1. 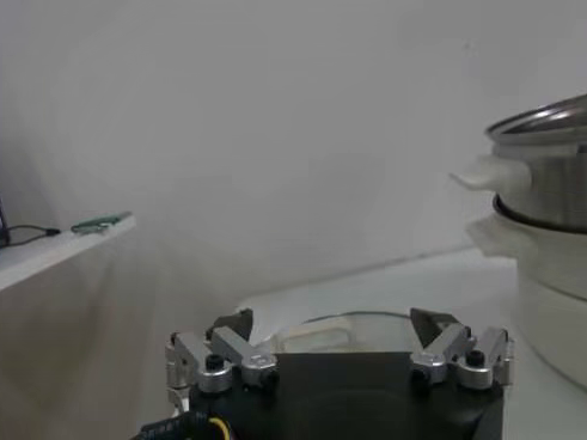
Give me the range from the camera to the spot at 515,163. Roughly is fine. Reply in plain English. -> That's 0.30 m.
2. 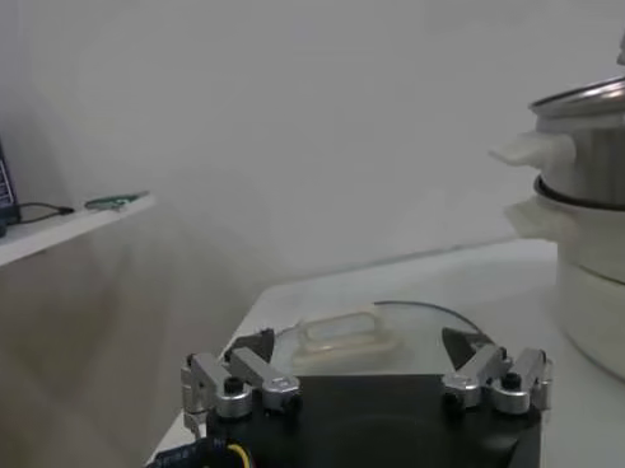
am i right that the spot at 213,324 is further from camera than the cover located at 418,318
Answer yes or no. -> Yes.
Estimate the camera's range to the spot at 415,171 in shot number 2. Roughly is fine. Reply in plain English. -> About 0.66 m.
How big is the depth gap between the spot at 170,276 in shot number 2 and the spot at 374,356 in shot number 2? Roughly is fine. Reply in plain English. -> 0.37 m, approximately.
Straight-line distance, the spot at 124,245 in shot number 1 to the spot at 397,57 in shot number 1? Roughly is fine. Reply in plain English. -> About 0.60 m, straight-line.
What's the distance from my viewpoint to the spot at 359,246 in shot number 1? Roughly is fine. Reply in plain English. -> Roughly 0.70 m.
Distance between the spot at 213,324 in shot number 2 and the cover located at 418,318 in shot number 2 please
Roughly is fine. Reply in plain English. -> About 0.45 m.
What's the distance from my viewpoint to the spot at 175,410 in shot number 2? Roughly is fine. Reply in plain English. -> 0.87 m.
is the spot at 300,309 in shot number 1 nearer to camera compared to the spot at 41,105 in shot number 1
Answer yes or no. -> Yes.
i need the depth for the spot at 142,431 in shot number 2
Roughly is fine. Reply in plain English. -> Estimated at 0.91 m.
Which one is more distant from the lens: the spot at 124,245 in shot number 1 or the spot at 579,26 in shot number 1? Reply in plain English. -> Farther: the spot at 124,245 in shot number 1
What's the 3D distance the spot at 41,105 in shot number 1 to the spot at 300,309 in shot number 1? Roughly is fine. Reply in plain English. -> 0.59 m
